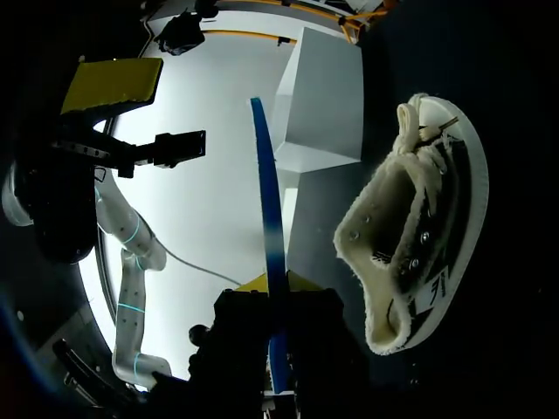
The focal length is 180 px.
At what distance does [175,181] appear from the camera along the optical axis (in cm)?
137.1

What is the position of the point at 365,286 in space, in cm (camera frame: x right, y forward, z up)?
(8.7, 16.1, -8.1)

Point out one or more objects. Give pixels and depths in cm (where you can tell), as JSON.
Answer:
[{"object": "shoe", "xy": [410, 236], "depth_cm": 8.4}, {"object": "insole", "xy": [268, 201]}]

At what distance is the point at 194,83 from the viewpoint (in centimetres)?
128.5

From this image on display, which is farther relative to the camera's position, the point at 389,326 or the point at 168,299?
the point at 168,299

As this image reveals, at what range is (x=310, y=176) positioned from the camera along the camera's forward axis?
22.07 inches

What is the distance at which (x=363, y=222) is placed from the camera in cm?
15.2

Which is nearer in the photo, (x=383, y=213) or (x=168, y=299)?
(x=383, y=213)

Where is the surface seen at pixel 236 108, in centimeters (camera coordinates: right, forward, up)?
(-37.7, 138.6, 84.4)

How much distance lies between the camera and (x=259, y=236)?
1560 millimetres

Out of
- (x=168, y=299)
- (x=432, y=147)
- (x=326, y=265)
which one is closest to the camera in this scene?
(x=432, y=147)

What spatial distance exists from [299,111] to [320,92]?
60 millimetres

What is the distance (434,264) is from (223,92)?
175.1 cm

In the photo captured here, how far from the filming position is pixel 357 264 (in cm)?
15.7

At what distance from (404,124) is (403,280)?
11.2 cm

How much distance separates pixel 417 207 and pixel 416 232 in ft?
0.050

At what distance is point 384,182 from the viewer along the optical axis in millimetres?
132

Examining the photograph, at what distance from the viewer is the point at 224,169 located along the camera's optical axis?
4.713 ft
